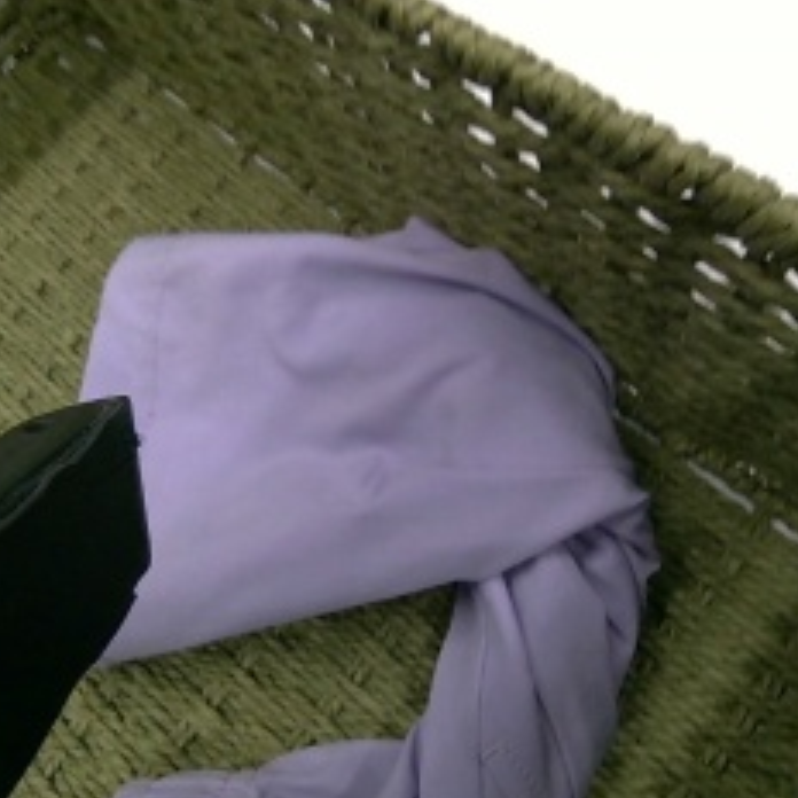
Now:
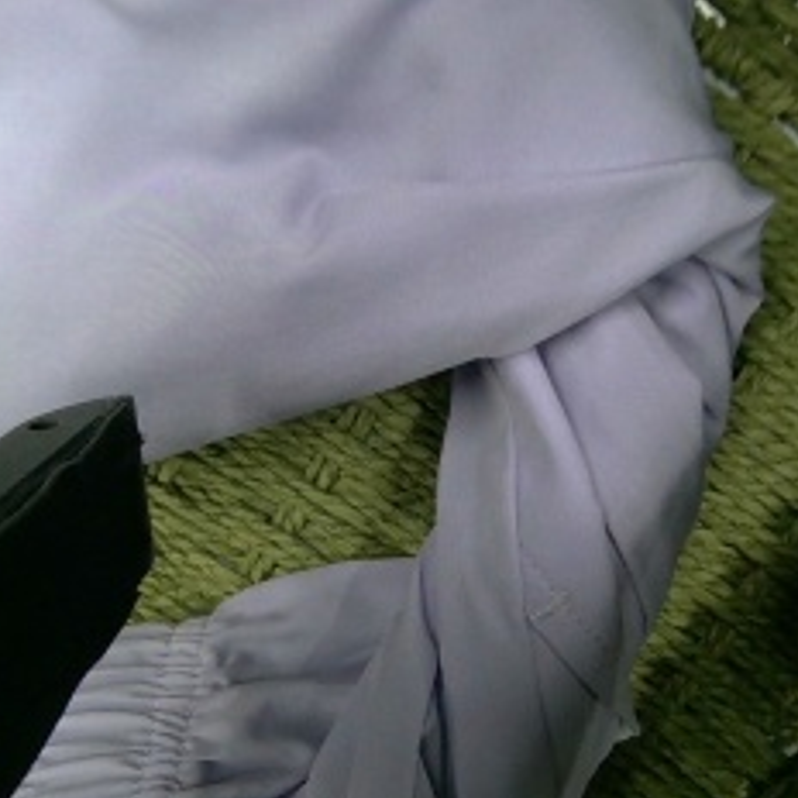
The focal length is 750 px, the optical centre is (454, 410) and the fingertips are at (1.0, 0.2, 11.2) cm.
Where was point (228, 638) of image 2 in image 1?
[270, 782]
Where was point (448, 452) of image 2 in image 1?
[444, 652]
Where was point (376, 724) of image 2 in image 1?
out of view
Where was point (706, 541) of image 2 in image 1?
[640, 756]
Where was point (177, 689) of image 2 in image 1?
out of view
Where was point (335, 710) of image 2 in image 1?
out of view
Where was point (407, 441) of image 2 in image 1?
[421, 654]
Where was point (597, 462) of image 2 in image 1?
[535, 653]
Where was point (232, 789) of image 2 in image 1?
out of view
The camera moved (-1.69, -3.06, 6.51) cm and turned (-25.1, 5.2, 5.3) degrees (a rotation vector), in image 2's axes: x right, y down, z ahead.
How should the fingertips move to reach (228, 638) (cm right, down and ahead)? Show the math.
Match in image 1: (270, 782)
Lens distortion: small
With the camera's turn undone = (270, 782) rotated by (25.1, -5.2, -5.3) degrees = (238, 448)
Parallax in y = 448 - 638 = -190 px
Pixels from centre = 448 - 410 = 38 px
Depth = (focal length · move down - pixels from centre · move ahead) / parallax = (750 · (-3.06) - 38 · 6.51) / (-190) = (-2295 - 247.38) / (-190) = -2542.38 / (-190) = 13.4 cm
Right of the camera = (x - centre x) · depth / focal length = (228 - 454) · 13.4 / 750 = -4.0 cm
Down from the camera = (y - centre y) · depth / focal length = (638 - 410) · 13.4 / 750 = 4.1 cm
Offset = (right, down, depth) - fingertips = (-4.0, 4.1, 13.4) - (1.0, 0.2, 11.2) = (-5.0, 3.9, 2.2) cm
If I closed now, would that point be between the fingertips? no
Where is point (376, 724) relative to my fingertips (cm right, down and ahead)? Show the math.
Match in image 1: out of view, so can't triangulate
Depth by eye ≈ 10.2 cm
Right of the camera = (x - centre x) · depth / focal length = (376 - 454) · 10.2 / 750 = -1.1 cm
Down from the camera = (y - centre y) · depth / focal length = (724 - 410) · 10.2 / 750 = 4.3 cm
Offset = (right, down, depth) - fingertips = (-1.1, 4.3, 10.2) - (1.0, 0.2, 11.2) = (-2.1, 4.1, -1.0) cm
If I closed now, would that point be between the fingertips? no
